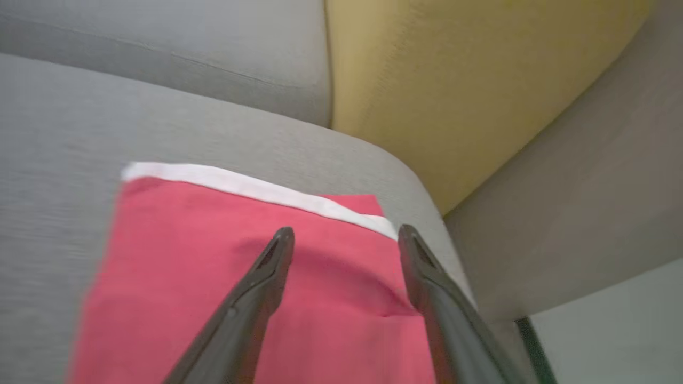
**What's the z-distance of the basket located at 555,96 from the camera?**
Not in the image

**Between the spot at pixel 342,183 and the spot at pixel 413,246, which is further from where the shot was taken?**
The spot at pixel 342,183

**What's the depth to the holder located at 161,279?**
Can't see any holder

